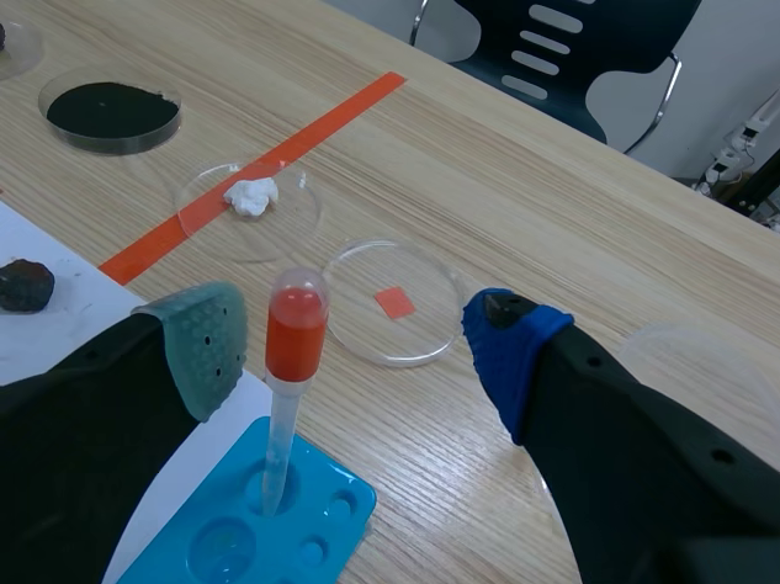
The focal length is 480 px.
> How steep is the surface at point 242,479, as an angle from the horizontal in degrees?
6
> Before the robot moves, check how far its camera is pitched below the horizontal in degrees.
52
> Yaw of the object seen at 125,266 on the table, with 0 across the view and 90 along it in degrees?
58
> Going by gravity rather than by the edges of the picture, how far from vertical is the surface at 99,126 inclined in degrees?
87
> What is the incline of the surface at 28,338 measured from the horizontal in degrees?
0
